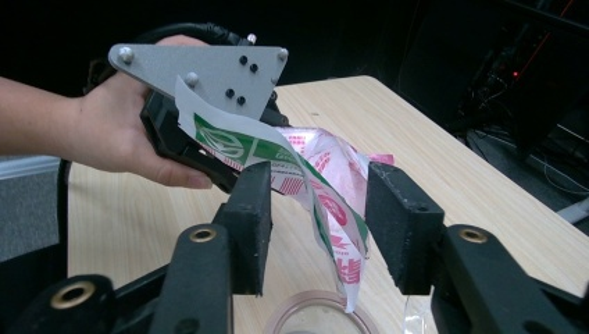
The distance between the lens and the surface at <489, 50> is 52.1 in.
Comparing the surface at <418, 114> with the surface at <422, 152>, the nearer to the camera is the surface at <422, 152>.
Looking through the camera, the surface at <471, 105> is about 67.8 in away.
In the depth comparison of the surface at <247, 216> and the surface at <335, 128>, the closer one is the surface at <247, 216>.
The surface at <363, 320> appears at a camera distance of 7.8 in.
